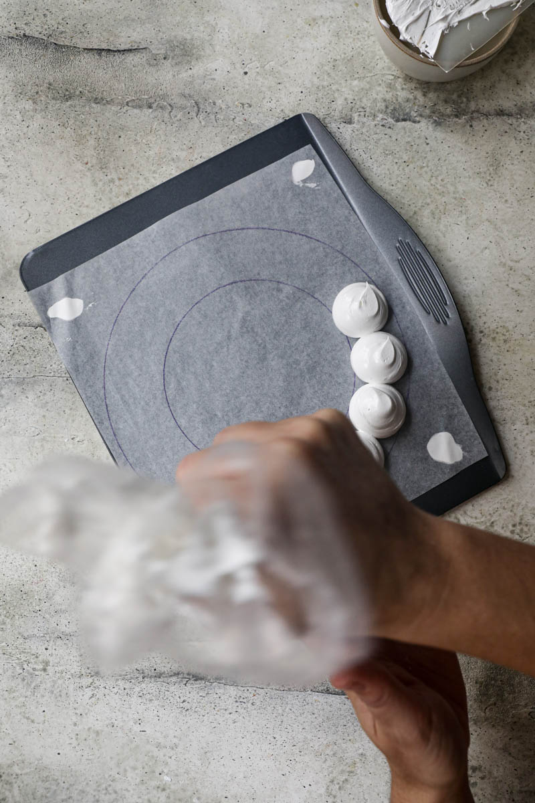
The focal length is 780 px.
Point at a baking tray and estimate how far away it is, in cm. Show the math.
Pixel: (253, 242)
Opposite edges: (33, 250), (470, 363)
Apparent size = sqrt((470 - 33)**2 + (363 - 250)**2) = 451 px
Physical size ~ 37.1 cm
Distance from the camera = focal length * physical size / apparent size = 780 * 37.1 / 451 = 64.2 cm
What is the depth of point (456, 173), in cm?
65.5
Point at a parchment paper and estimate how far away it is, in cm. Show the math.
Pixel: (241, 326)
Opposite edges: (33, 300), (434, 352)
Apparent size = sqrt((434 - 33)**2 + (352 - 300)**2) = 404 px
Physical size ~ 32.9 cm
Distance from the camera = focal length * physical size / apparent size = 780 * 32.9 / 404 = 63.5 cm
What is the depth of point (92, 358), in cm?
63.3
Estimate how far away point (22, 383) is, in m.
0.648
